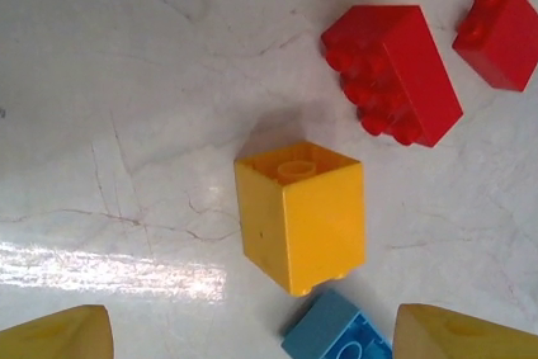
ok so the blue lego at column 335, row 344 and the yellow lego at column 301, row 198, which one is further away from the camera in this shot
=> Looks like the blue lego.
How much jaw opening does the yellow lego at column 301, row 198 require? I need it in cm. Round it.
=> Just about 4 centimeters.
